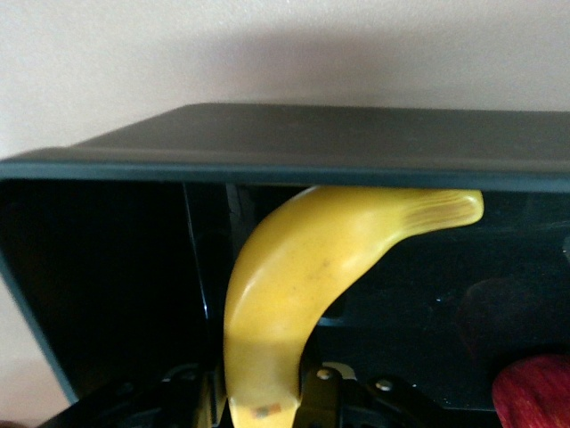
What is the direct line distance between the apple @ (534, 392) and the banana @ (294, 285)? No need to be exact. Answer in a sentence.
Answer:
A string stretched from the apple @ (534, 392) to the banana @ (294, 285) would measure 0.18 m.
I need to know: is the box wall @ (294, 164) nearer the camera than the apple @ (534, 392) is?
Answer:
Yes
Using depth, how far is the surface at (290, 341) from the box wall @ (294, 164)? No need to be exact. Answer in a sentence.
Answer:
The straight-line distance between the surface at (290, 341) and the box wall @ (294, 164) is 0.08 m.
Give me the range from the camera to the surface at (310, 380). No need to be exact. Answer in a sentence.
Answer:
The surface at (310, 380) is at a depth of 0.11 m.
camera to the banana @ (294, 285) distance pls
No need to be exact. Answer in a sentence.
Answer:
Looking through the camera, the banana @ (294, 285) is about 0.12 m away.
Along the viewing direction, how far away is the surface at (38, 249)? No need to be exact. Answer in a sentence.
Answer:
The camera sees the surface at (38, 249) at a depth of 0.09 m.
Nearer to camera: the surface at (126, 382), or the surface at (461, 172)? Answer in a sentence.
Answer:
Of the surface at (126, 382) and the surface at (461, 172), the lower depth value goes to the surface at (461, 172).
Work out whether the surface at (83, 104) or the surface at (290, 341) is the more distant one. Answer in a sentence.
Answer:
In this photo, of the surface at (83, 104) and the surface at (290, 341), the more distant one is the surface at (83, 104).
